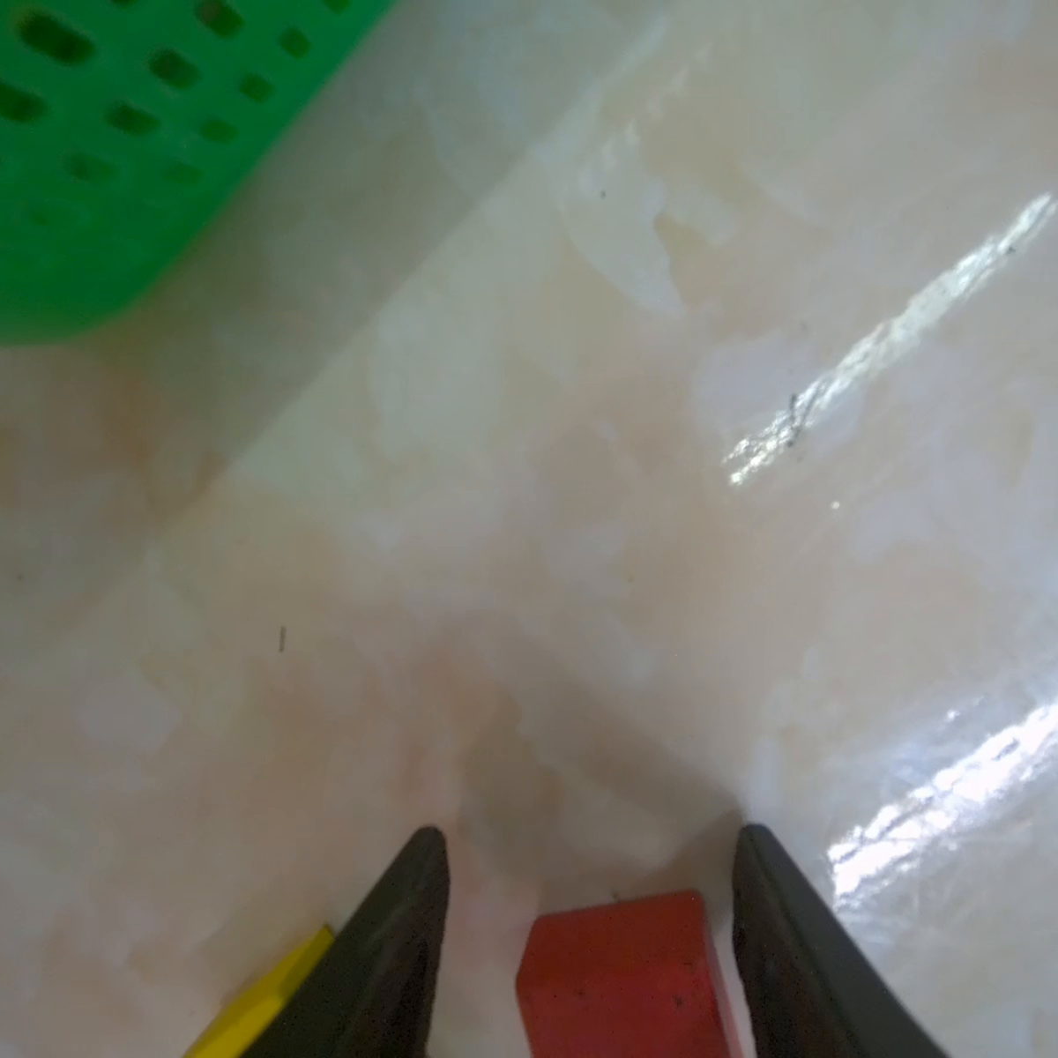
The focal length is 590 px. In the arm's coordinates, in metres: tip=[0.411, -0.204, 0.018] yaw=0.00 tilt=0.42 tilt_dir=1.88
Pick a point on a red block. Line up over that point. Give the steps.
Red block: at (616, 971)
Spot straight below the gripper: (601, 833)
Error right in the image ~ 0.004 m
Error up in the image ~ -0.012 m
Image right, in the arm's axes = (cos(yaw), sin(yaw)) = (cos(0.00), sin(0.00)) = (1.000, 0.000)
Image up, in the arm's axes = (-sin(yaw), cos(yaw)) = (0.000, 1.000)
Move = error right * image right + error up * image up = 0.004 * (1.000, 0.000) + (-0.012) * (0.000, 1.000) = (0.004, -0.012) m
New position = tip + move = (0.411, -0.204) + (0.004, -0.012) = (0.415, -0.216) m
Length of the move = sqrt(0.004**2 + (-0.012)**2) = 0.013 m
Lined up already (within 0.02 m)? 0.013 < 0.02, so yes
